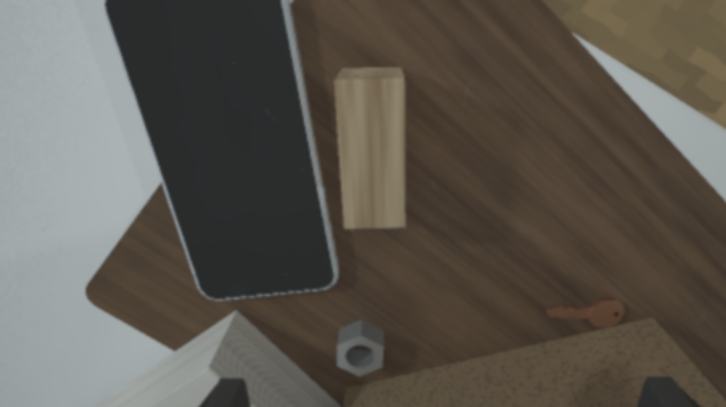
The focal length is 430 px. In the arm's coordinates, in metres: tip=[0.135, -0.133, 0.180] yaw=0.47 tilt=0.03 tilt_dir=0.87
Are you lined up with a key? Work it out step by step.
Key: at (593, 311)
Where the gripper would land: (414, 211)
Offset right in the picture ≈ 0.102 m
Offset up in the picture ≈ -0.064 m
Picture right, in the arm's axes = (cos(yaw), sin(yaw)) = (cos(0.47), sin(0.47)) = (0.892, 0.453)
Picture up, in the arm's axes = (-sin(yaw), cos(yaw)) = (-0.453, 0.892)
Move = offset right × picture right + offset up × picture up = 0.102 × (0.892, 0.453) + (-0.064) × (-0.453, 0.892) = (0.120, -0.011) m
Target = tip + move = (0.135, -0.133) + (0.120, -0.011) = (0.255, -0.144) m
Distance to move = √(0.120² + (-0.011)²) = 0.121 m
Lined up (within 0.02 m)? 0.121 ≥ 0.02, so no
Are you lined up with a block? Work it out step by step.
Block: at (372, 147)
Where the gripper would land: (414, 211)
Offset right in the picture ≈ -0.018 m
Offset up in the picture ≈ 0.046 m
Picture right, in the arm's axes = (cos(yaw), sin(yaw)) = (cos(0.47), sin(0.47)) = (0.892, 0.453)
Picture up, in the arm's axes = (-sin(yaw), cos(yaw)) = (-0.453, 0.892)
Move = offset right × picture right + offset up × picture up = -0.018 × (0.892, 0.453) + 0.046 × (-0.453, 0.892) = (-0.037, 0.033) m
Target = tip + move = (0.135, -0.133) + (-0.037, 0.033) = (0.098, -0.100) m
Distance to move = √((-0.037)² + 0.033²) = 0.050 m
Lined up (within 0.02 m)? 0.050 ≥ 0.02, so no
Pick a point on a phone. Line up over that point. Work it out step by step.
Phone: at (229, 126)
Where the gripper would land: (414, 211)
Offset right in the picture ≈ -0.084 m
Offset up in the picture ≈ 0.048 m
Picture right, in the arm's axes = (cos(yaw), sin(yaw)) = (cos(0.47), sin(0.47)) = (0.892, 0.453)
Picture up, in the arm's axes = (-sin(yaw), cos(yaw)) = (-0.453, 0.892)
Move = offset right × picture right + offset up × picture up = -0.084 × (0.892, 0.453) + 0.048 × (-0.453, 0.892) = (-0.097, 0.005) m
Target = tip + move = (0.135, -0.133) + (-0.097, 0.005) = (0.038, -0.128) m
Distance to move = √((-0.097)² + 0.005²) = 0.097 m
Lined up already (within 0.02 m)? 0.097 ≥ 0.02, so no
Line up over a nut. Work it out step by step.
Nut: at (356, 356)
Where the gripper would land: (414, 211)
Offset right in the picture ≈ -0.034 m
Offset up in the picture ≈ -0.091 m
Picture right, in the arm's axes = (cos(yaw), sin(yaw)) = (cos(0.47), sin(0.47)) = (0.892, 0.453)
Picture up, in the arm's axes = (-sin(yaw), cos(yaw)) = (-0.453, 0.892)
Move = offset right × picture right + offset up × picture up = -0.034 × (0.892, 0.453) + (-0.091) × (-0.453, 0.892) = (0.011, -0.097) m
Target = tip + move = (0.135, -0.133) + (0.011, -0.097) = (0.146, -0.230) m
Distance to move = √(0.011² + (-0.097)²) = 0.098 m
Lined up already (within 0.02 m)? 0.098 ≥ 0.02, so no
